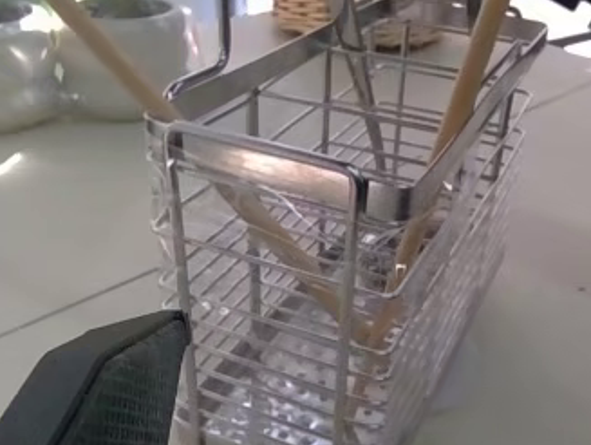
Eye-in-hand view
> Which is more close to camera, pixel (481, 302) or pixel (47, 116)?
Pixel (481, 302)
> how far is it pixel (206, 407) to pixel (127, 426)
7.0 inches
> Say the depth of pixel (103, 393).
2.9 inches
